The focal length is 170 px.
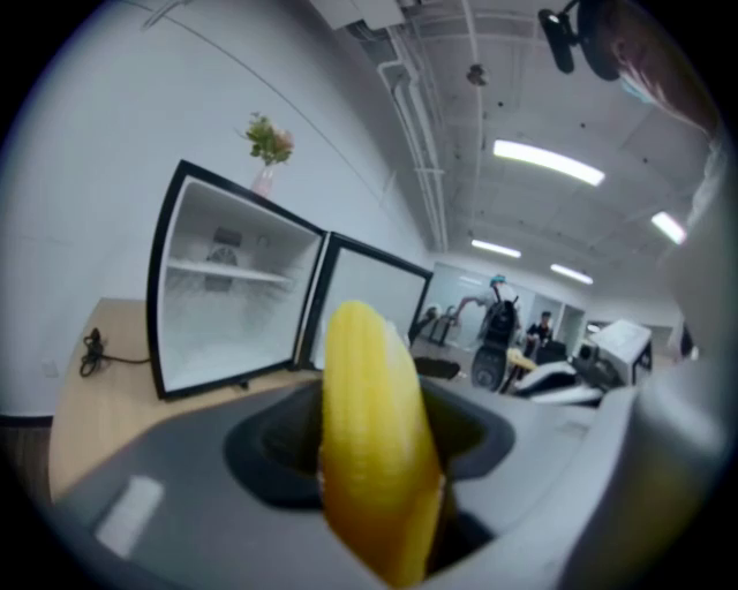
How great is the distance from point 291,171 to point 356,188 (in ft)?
2.51

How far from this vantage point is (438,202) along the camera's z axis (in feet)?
8.09

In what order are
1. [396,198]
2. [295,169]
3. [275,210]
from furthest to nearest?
[396,198], [295,169], [275,210]

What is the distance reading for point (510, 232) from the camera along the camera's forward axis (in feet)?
11.57

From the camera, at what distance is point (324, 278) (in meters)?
0.49

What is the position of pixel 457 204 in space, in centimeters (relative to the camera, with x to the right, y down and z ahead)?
(204.6, -212.9, 354.9)

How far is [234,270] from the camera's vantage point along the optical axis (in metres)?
0.36

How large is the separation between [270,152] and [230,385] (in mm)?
664

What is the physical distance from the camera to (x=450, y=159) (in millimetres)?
2259

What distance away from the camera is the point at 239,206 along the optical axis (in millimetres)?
301

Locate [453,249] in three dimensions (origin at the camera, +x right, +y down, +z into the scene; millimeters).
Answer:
(2287, -1249, 4384)

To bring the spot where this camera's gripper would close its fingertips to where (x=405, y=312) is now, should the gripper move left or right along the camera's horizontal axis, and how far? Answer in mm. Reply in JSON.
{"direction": "right", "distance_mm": 123}

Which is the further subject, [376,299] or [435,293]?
[435,293]

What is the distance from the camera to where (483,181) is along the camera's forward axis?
251.5cm

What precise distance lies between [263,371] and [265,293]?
10.85 inches

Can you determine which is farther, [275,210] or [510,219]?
[510,219]

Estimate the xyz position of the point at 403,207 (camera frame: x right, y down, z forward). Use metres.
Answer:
(0.535, -1.408, 2.598)

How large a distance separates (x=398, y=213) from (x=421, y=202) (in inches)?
43.45

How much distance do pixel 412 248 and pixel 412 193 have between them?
110.2 cm

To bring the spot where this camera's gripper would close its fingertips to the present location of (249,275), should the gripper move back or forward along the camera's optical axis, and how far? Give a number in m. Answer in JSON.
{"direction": "forward", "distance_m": 0.264}

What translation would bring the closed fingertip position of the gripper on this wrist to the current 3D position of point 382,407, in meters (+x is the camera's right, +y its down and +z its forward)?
(-0.002, -0.003, -0.040)

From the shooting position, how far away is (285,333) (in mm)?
528

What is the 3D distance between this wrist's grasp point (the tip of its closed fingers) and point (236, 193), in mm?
392

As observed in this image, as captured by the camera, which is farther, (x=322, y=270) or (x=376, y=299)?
(x=376, y=299)

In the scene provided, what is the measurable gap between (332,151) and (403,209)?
1686 millimetres

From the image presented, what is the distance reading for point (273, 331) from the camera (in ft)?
1.81

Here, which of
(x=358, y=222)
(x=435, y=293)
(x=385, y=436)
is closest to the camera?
(x=385, y=436)
